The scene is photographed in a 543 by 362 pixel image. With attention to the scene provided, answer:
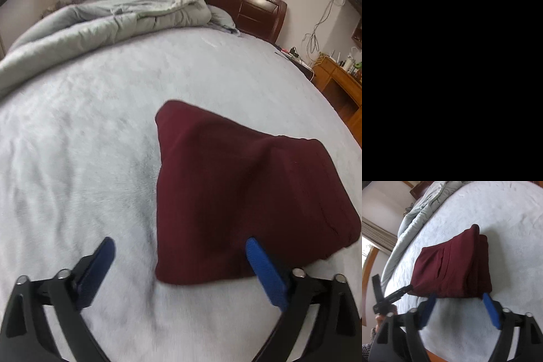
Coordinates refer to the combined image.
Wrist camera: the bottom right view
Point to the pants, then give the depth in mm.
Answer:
(453, 267), 192 mm

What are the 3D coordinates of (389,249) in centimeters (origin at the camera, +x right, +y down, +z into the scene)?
(-115.6, -40.1, 119.0)

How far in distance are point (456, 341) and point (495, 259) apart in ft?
0.819

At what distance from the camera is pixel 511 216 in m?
0.199

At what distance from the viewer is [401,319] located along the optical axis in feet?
0.231

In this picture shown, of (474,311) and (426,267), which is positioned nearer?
(474,311)

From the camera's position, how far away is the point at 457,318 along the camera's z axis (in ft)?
0.672

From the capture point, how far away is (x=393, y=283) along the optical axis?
0.647m

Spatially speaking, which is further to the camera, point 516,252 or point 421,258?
point 421,258

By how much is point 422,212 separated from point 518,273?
0.978 metres

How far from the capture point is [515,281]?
0.147 m

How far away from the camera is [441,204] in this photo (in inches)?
29.91

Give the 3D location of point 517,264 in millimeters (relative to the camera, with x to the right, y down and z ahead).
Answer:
(149, -19, 156)

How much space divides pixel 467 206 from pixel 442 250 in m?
0.381

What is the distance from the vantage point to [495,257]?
0.200 meters

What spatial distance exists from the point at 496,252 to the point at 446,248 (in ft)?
0.499

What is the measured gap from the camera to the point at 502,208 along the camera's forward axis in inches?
9.39

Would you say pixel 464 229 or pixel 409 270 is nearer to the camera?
pixel 464 229
